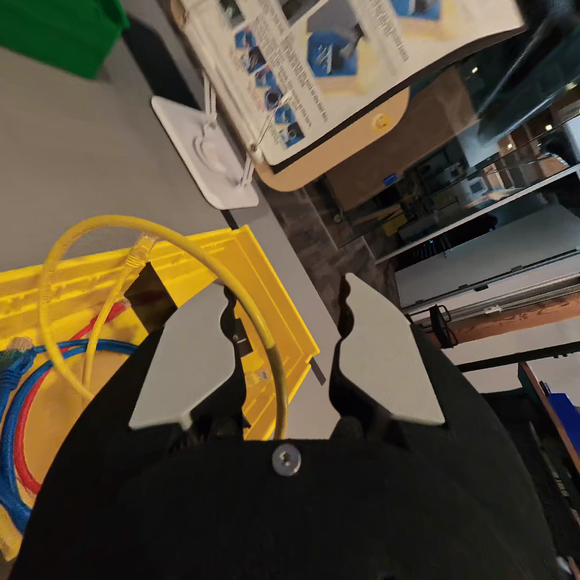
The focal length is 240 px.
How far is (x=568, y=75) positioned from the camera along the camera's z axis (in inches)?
114.19

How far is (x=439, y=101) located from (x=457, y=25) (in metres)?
2.725

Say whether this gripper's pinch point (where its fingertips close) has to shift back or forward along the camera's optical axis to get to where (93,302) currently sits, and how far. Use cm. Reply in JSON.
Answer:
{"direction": "forward", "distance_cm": 9.6}

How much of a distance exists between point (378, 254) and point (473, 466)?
4.412 metres

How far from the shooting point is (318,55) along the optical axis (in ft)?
1.098

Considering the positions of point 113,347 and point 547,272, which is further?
point 547,272

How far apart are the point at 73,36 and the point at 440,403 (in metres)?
0.508

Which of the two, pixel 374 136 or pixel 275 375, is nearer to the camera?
pixel 275 375

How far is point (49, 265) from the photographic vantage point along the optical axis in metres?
0.154

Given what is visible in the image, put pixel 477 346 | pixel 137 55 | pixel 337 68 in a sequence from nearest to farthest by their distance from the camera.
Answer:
pixel 337 68 → pixel 137 55 → pixel 477 346

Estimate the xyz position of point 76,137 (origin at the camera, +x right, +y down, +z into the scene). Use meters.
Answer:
(-0.270, -0.193, 0.308)

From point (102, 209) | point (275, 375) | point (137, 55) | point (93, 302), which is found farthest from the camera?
point (137, 55)

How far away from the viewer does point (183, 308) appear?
100mm

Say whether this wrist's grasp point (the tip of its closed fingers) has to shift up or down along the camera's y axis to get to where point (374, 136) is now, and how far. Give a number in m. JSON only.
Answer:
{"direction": "up", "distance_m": 0.212}

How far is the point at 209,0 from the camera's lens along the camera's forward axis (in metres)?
0.339

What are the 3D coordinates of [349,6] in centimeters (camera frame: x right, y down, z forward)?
(7.8, -37.2, 31.9)

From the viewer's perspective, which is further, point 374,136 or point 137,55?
point 137,55

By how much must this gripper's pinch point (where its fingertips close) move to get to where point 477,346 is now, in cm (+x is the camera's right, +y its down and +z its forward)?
(327.0, 98.9, 409.8)

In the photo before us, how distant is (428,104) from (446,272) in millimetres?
2530

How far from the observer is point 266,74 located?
13.72 inches

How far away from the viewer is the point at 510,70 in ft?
12.509

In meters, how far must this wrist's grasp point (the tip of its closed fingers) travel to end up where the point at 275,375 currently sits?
0.055

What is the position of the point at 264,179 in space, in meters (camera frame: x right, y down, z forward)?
(-0.039, -0.173, 0.380)

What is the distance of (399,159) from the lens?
2.589 meters

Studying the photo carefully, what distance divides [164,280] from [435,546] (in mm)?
343

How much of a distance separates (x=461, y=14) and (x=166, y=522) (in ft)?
1.781

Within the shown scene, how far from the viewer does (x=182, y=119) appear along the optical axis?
472 mm
